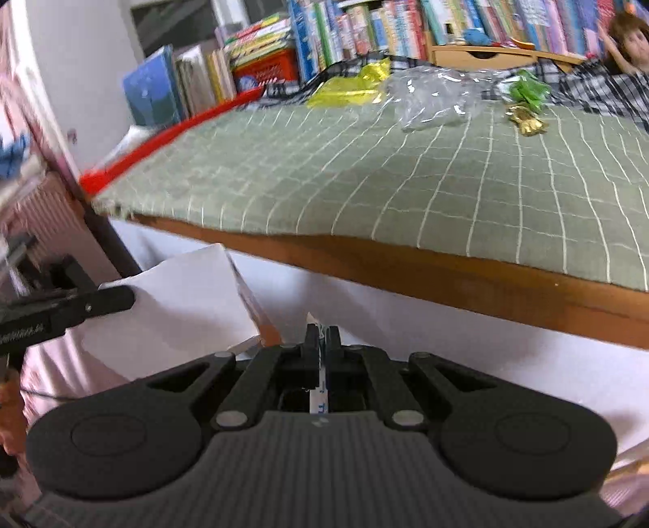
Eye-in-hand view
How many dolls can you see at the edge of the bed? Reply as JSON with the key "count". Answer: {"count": 1}
Find the depth of pixel (233,124). Answer: Pixel (233,124) sits about 520 millimetres away.
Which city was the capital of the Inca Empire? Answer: Cusco
How far from the camera would you say the small gold wrapper at (525,120) is? Answer: The depth is 261 millimetres.
Please tell me the depth of the yellow wrapper at (349,87) as seen from the camera. Answer: Approximately 444 millimetres.
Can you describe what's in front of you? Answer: My black gripper is facing the side of a bed with a wooden frame and a green cover marked with white grid lines. Some crumpled shiny wrappers and a brown-haired doll are on the bed, with many books lined up behind it. Another dark gripper is at the left, near something white that looks like paper or cloth.
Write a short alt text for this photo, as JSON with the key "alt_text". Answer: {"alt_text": "A robot gripper in front of a bed with a green grid-patterned cover, crumpled wrappers on top and rows of books behind it."}
